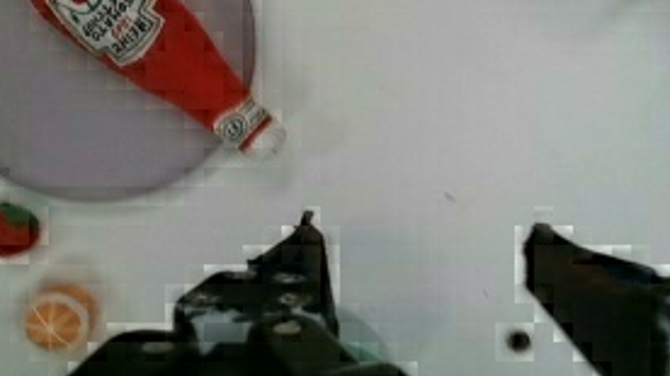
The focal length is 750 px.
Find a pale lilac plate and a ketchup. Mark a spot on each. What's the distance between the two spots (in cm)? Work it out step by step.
Pale lilac plate: at (13, 105), depth: about 57.0 cm
Ketchup: at (146, 37), depth: about 52.3 cm
Offset in the image plane: about 11.9 cm
Depth offset = 57.0 - 52.3 = 4.7 cm
Total distance = sqrt(offset in the image plane^2 + depth offset^2) = sqrt(11.9^2 + 4.7^2) = 12.8 cm
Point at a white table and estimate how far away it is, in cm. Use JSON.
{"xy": [486, 57], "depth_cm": 58.2}
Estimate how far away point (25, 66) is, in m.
0.568
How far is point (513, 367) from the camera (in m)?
0.578
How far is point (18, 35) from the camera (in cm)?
56.5
